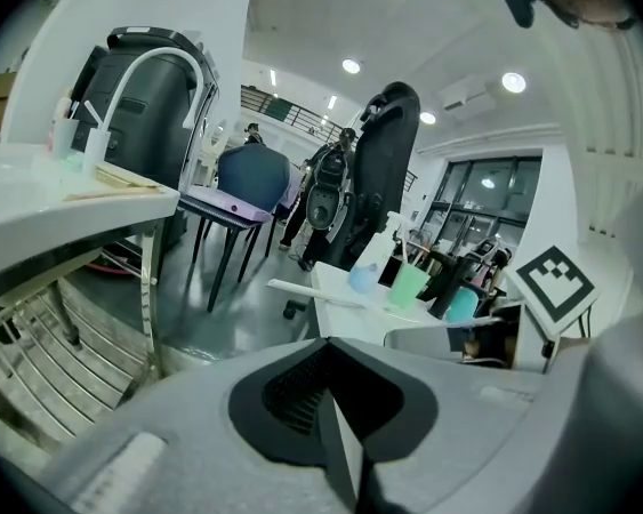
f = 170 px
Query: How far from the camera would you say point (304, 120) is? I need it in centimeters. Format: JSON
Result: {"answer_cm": 456.7}
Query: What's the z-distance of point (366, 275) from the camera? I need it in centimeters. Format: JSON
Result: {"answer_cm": 31.0}
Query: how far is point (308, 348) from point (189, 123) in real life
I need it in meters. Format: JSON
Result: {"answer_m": 0.541}
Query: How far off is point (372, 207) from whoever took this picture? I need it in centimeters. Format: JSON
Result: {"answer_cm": 55.3}
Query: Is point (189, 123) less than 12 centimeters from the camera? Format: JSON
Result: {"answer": false}
